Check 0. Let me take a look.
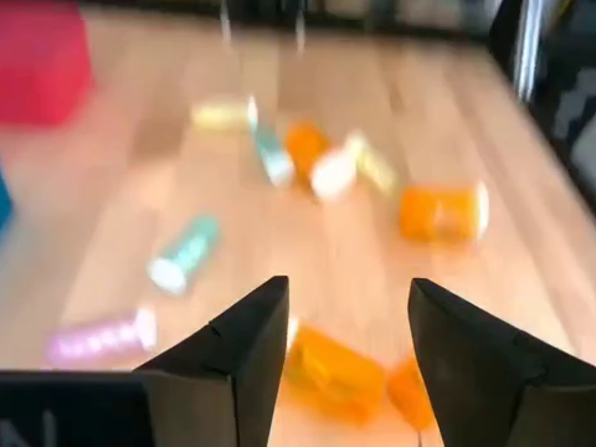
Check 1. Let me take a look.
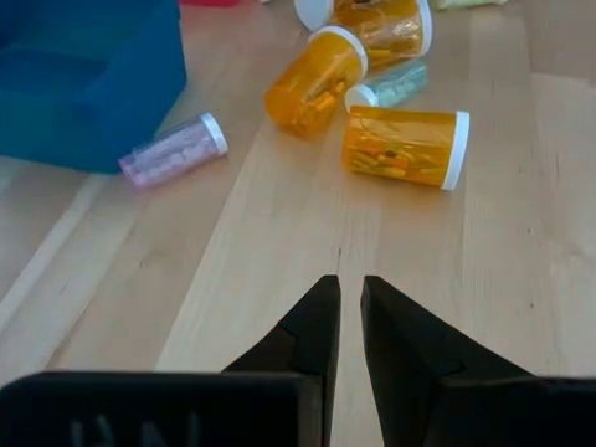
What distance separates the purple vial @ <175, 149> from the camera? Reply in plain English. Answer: The camera depth at the purple vial @ <175, 149> is 24.7 centimetres.
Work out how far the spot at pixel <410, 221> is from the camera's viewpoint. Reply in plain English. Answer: Measured from the camera, the spot at pixel <410, 221> is 23.3 centimetres away.
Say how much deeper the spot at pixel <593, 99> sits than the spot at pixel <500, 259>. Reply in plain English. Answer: The additional distance from the camera to the spot at pixel <593, 99>, beyond the spot at pixel <500, 259>, is 7.0 centimetres.
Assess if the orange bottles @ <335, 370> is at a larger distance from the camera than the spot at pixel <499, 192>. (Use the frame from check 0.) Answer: no
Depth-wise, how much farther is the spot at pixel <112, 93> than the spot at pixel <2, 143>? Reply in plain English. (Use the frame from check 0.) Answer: Seen from the camera, the spot at pixel <112, 93> lies further off than the spot at pixel <2, 143> by about 6.8 centimetres.
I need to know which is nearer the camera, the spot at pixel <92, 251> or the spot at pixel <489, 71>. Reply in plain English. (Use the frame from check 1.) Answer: Comparing the spot at pixel <92, 251> with the spot at pixel <489, 71>, the nearer to the camera is the spot at pixel <92, 251>.
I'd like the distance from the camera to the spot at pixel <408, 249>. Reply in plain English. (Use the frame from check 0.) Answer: The spot at pixel <408, 249> is at a depth of 34.6 centimetres.
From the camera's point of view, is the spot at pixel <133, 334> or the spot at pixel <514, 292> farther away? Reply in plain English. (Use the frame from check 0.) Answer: Between the spot at pixel <514, 292> and the spot at pixel <133, 334>, the more distant from the lens is the spot at pixel <514, 292>.
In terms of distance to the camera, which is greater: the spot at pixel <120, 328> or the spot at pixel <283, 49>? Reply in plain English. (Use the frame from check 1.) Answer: As for the spot at pixel <120, 328> and the spot at pixel <283, 49>, the farther away is the spot at pixel <283, 49>.
